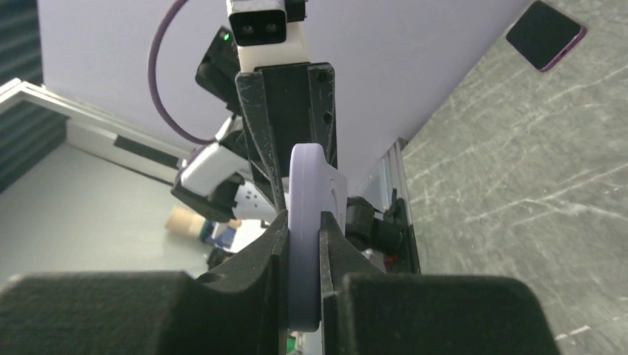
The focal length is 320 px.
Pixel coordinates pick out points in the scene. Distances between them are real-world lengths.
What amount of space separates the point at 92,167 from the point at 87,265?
1.097 metres

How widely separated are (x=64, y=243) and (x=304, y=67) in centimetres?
323.3

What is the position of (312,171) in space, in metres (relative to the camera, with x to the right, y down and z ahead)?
(-0.003, -0.002, 0.122)

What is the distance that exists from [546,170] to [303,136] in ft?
1.092

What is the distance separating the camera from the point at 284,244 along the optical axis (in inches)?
4.04

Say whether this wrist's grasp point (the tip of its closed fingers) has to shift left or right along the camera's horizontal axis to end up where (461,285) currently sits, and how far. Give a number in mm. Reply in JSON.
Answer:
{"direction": "right", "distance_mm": 21}

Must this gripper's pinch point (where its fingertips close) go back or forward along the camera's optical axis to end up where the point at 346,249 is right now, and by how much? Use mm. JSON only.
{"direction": "back", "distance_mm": 54}

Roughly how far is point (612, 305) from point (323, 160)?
33.3 centimetres

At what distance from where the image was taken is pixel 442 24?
632 millimetres

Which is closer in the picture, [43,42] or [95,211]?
[43,42]

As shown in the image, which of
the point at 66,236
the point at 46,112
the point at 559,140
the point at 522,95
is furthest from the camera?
the point at 46,112

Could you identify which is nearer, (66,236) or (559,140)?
(559,140)

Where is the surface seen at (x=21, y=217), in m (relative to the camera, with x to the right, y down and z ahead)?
(-2.458, 0.345, 2.621)

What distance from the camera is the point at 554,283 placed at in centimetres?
34.4

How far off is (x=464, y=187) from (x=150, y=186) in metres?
3.496

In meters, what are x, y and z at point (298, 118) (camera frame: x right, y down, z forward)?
(-0.017, -0.047, 0.263)

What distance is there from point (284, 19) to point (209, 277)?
0.215 m

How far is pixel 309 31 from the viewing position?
66.7cm

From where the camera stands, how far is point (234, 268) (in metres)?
0.080

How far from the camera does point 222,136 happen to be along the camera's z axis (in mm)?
427

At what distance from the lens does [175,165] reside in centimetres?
103.0

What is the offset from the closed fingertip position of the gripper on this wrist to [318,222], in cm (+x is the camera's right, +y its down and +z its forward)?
(0.5, -0.2, -3.3)

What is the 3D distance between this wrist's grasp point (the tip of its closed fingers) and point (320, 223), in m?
0.032

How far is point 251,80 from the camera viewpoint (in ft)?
0.813

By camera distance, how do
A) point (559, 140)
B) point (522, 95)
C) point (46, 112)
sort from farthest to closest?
point (46, 112) > point (522, 95) > point (559, 140)

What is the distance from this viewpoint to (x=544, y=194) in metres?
0.395

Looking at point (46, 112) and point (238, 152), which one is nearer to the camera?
point (238, 152)
